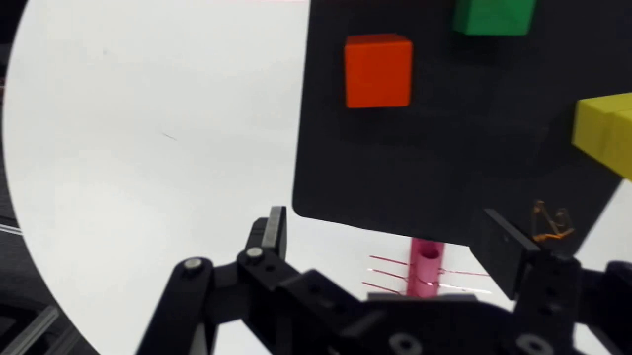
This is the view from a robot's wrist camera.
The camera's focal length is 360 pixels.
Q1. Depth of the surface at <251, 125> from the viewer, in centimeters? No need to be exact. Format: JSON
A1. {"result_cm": 43}

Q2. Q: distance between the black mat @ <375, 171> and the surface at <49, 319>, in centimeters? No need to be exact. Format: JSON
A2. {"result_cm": 209}

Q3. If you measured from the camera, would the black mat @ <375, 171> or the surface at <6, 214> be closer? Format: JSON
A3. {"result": "black mat @ <375, 171>"}

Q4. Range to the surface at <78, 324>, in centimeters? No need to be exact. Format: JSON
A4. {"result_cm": 67}

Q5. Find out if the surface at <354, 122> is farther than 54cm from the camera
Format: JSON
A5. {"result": false}

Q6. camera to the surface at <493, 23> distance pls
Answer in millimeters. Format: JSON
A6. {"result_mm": 296}

